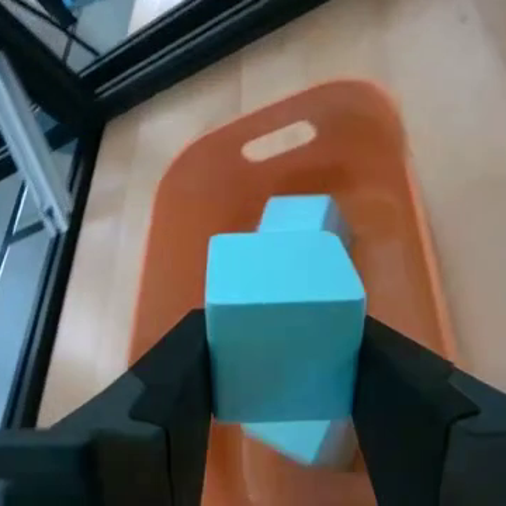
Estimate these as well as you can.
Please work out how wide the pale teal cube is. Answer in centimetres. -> Width-wise, the pale teal cube comes in at 2.9 cm.
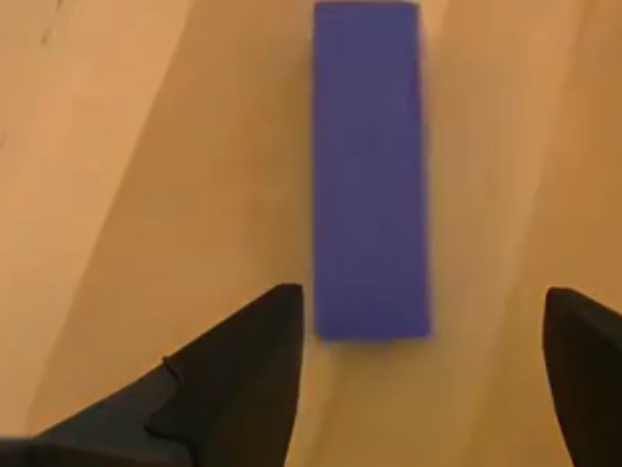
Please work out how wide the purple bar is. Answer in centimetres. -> Width-wise, the purple bar comes in at 2.4 cm.
